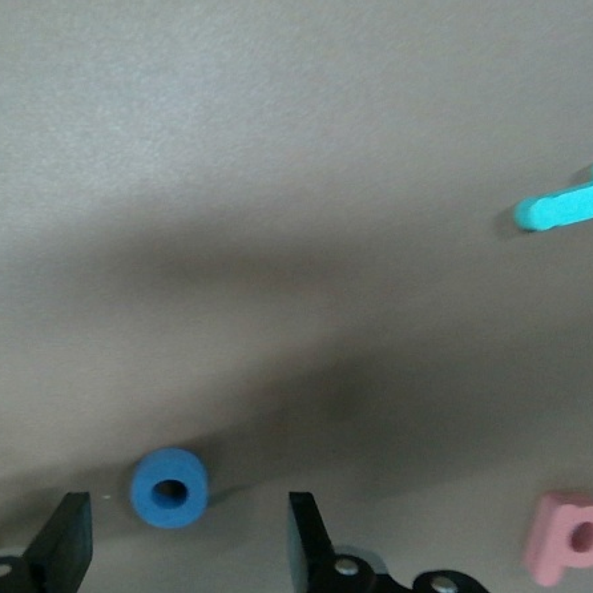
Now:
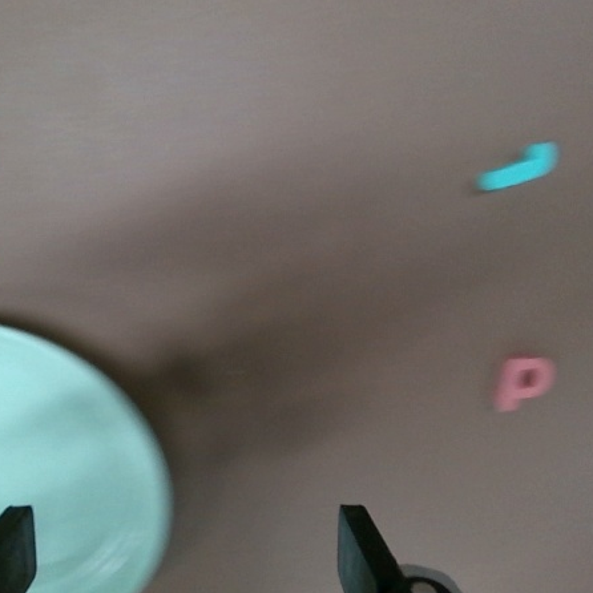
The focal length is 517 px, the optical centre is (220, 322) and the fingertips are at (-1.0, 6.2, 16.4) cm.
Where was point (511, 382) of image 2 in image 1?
[556, 540]
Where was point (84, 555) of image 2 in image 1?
out of view
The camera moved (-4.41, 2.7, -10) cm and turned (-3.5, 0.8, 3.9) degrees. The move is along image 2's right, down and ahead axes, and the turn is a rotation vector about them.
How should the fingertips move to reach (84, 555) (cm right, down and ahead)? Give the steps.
Match in image 1: out of view, so can't triangulate
Estimated depth ≈ 28.5 cm
Right of the camera ≈ -7.6 cm
Down from the camera ≈ 13.0 cm
From the fingertips = (right, down, depth) - fingertips = (-7.6, 13.0, 28.5) - (-1.0, 6.2, 16.4) = (-6.6, 6.8, 12.1) cm
If I closed now, would that point be between the fingertips? no
